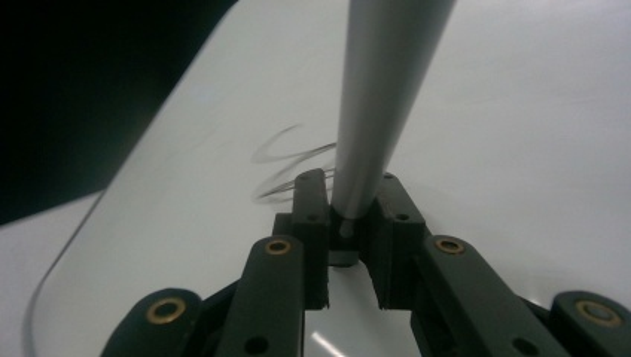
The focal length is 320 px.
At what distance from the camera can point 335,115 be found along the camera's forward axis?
0.150 meters

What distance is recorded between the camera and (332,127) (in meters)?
0.147

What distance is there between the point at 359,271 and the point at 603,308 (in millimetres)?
55

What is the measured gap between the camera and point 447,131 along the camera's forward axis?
4.72 inches

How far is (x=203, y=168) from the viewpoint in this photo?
18.3 cm

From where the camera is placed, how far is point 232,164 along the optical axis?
172 mm

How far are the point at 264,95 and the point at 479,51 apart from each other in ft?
0.361

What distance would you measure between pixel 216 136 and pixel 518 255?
0.160 meters

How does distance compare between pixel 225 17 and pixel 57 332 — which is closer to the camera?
pixel 57 332

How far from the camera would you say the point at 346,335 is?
91mm

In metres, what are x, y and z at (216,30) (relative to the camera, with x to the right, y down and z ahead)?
(-0.076, -0.116, 0.251)

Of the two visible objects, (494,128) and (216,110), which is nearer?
(494,128)

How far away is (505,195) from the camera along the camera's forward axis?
0.101 meters

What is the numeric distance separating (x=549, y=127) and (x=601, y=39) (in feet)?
0.119

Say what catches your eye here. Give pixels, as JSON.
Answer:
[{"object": "marker", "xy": [380, 97]}]

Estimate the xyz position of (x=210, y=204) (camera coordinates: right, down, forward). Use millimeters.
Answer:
(-54, 13, 167)

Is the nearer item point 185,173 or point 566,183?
point 566,183

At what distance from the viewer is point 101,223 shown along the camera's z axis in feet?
0.704
